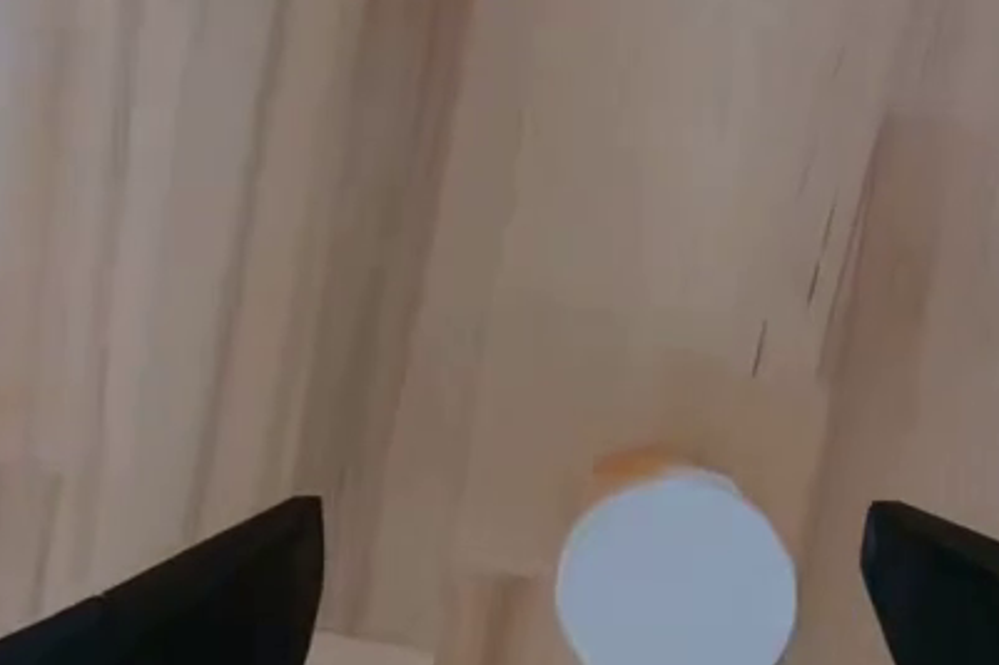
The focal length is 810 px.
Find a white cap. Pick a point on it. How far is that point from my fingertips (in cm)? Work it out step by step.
Where the fingertips would meet: at (613, 544), depth ≈ 11.0 cm
White cap: at (673, 584), depth ≈ 15.0 cm
Ahead = object depth − fingertip depth = 15.0 − 11.0 = 4.0 cm
Right of the fingertips ≈ 1.5 cm
Down from the fingertips ≈ 1.4 cm
Straight-line distance = √(ahead² + right² + down²) = √(4.0² + 1.5² + 1.4²) = 4.5 cm
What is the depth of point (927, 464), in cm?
21.7
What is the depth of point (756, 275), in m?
0.214
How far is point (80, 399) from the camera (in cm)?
22.1
